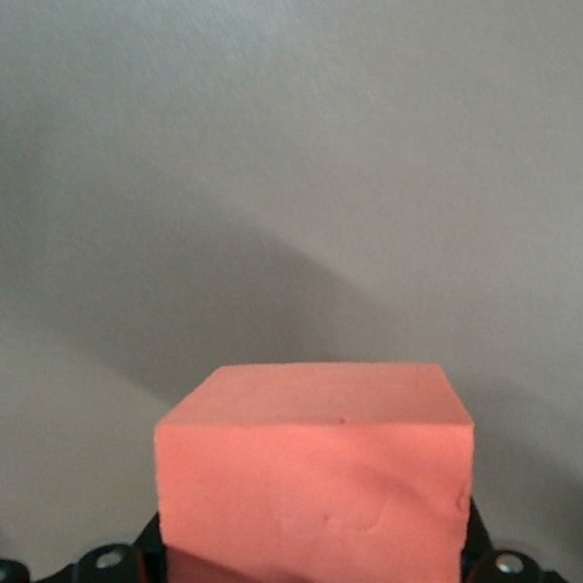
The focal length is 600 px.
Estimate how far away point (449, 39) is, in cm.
21.6
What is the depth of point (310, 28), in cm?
22.0
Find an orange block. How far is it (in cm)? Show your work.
Position in the image: (314, 481)
Edges: (160, 511), (467, 511)
Span in the image = 467 - 160 = 307 px
True span: about 6.0 cm
Distance from the camera = focal length * true span / span in the image = 600 * 6.0 / 307 = 11.7 cm
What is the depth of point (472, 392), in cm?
23.9
